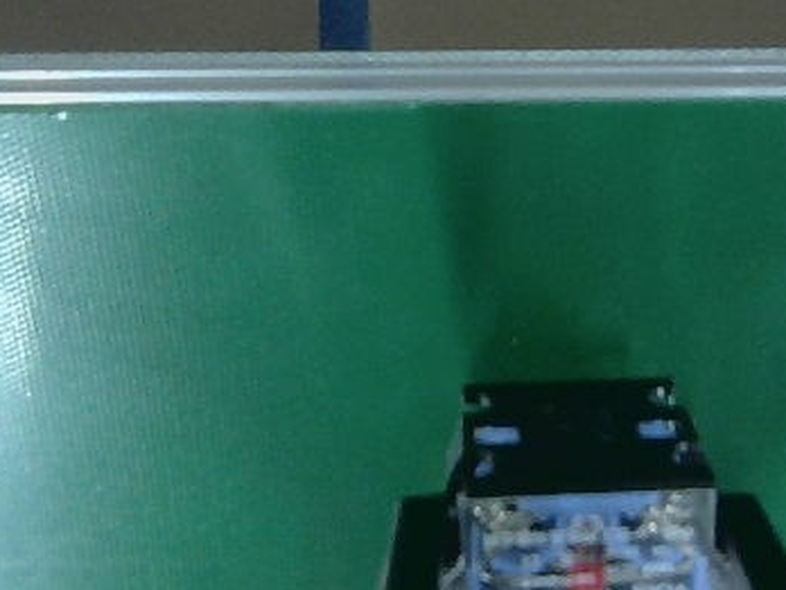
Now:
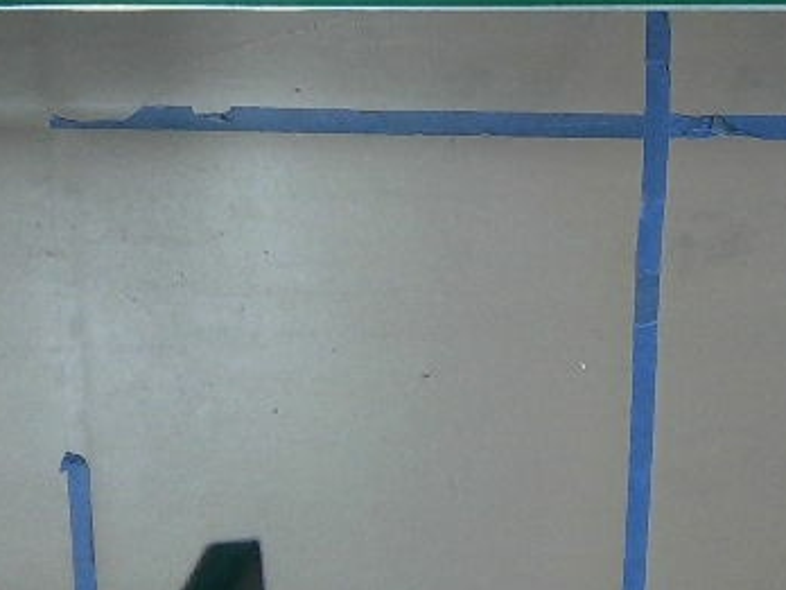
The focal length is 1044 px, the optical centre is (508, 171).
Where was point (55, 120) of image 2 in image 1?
out of view
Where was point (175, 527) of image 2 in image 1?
out of view
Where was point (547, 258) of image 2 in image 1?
out of view
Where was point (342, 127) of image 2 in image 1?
out of view
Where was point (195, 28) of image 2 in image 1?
out of view
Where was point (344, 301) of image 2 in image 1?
out of view
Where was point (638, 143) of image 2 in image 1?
out of view
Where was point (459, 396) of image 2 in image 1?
out of view
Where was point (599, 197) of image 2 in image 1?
out of view
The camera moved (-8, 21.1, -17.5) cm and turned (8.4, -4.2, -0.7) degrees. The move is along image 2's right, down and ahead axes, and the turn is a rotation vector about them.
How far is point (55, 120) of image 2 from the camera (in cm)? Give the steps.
Same point in image 1: out of view, so can't triangulate
Estimated depth ~ 43.4 cm
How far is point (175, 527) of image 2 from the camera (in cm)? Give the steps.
Same point in image 1: out of view, so can't triangulate
Estimated depth ~ 46.6 cm
